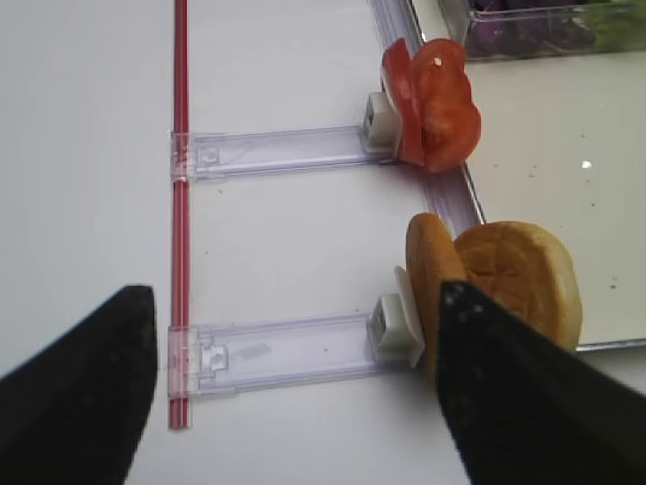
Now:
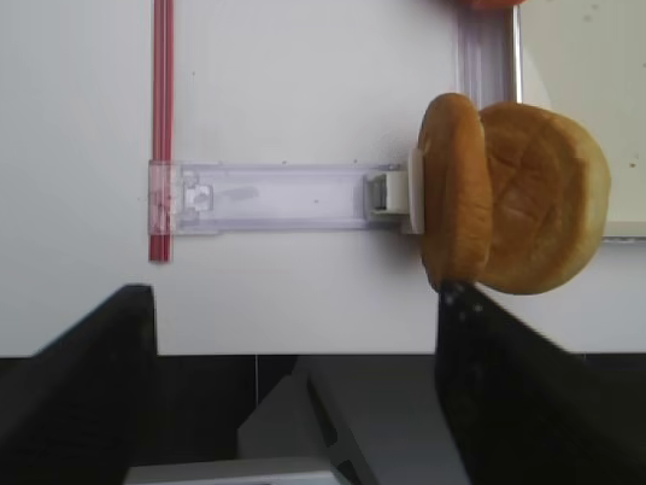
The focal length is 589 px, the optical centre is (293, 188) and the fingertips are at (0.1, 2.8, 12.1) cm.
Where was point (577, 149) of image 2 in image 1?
[533, 238]
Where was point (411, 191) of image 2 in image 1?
[405, 309]
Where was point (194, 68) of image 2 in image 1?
[207, 248]
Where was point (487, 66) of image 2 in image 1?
[455, 218]
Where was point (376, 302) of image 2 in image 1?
[399, 448]
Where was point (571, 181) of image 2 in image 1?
[539, 266]
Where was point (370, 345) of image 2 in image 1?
out of view
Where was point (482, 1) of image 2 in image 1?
[436, 165]
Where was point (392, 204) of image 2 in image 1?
[390, 323]
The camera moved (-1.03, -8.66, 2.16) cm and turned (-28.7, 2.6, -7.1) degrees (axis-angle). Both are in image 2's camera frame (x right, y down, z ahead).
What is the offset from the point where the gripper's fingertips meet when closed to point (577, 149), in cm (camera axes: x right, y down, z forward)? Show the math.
Same point in image 1: (533, 238)
Lens distortion: small
Corrected for the turn = (533, 238) rotated by (28.7, -2.6, 7.1) degrees = (529, -38)
Disparity in y = -38 - 149 = -187 px
Pixels from centre = -38 - 188 = -226 px
Depth = (focal length * move down - pixels from centre * move ahead) / disparity = (589 * (-8.66) - (-226) * 2.16) / (-187) = (-5100.74 - (-488.16)) / (-187) = -4612.58 / (-187) = 24.7 cm
Right of the camera = (x - centre x) * depth / focal length = (577 - 293) * 24.7 / 589 = 11.9 cm
Down from the camera = (y - centre y) * depth / focal length = (149 - 188) * 24.7 / 589 = -1.6 cm
Offset = (right, down, depth) - fingertips = (11.9, -1.6, 24.7) - (0.1, 2.8, 12.1) = (11.8, -4.4, 12.6) cm
If I closed now, would that point be between the fingertips? no
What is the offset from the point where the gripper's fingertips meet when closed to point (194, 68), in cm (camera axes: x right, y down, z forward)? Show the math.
Same point in image 1: (207, 248)
Lens distortion: small
Corrected for the turn = (207, 248) rotated by (28.7, -2.6, 7.1) degrees = (183, -75)
Disparity in y = -75 - 68 = -143 px
Pixels from centre = -75 - 188 = -263 px
Depth = (focal length * move down - pixels from centre * move ahead) / disparity = (589 * (-8.66) - (-263) * 2.16) / (-143) = (-5100.74 - (-568.08)) / (-143) = -4532.66 / (-143) = 31.7 cm
Right of the camera = (x - centre x) * depth / focal length = (194 - 293) * 31.7 / 589 = -5.3 cm
Down from the camera = (y - centre y) * depth / focal length = (68 - 188) * 31.7 / 589 = -6.5 cm
Offset = (right, down, depth) - fingertips = (-5.3, -6.5, 31.7) - (0.1, 2.8, 12.1) = (-5.4, -9.3, 19.6) cm
If I closed now, would that point be between the fingertips? no
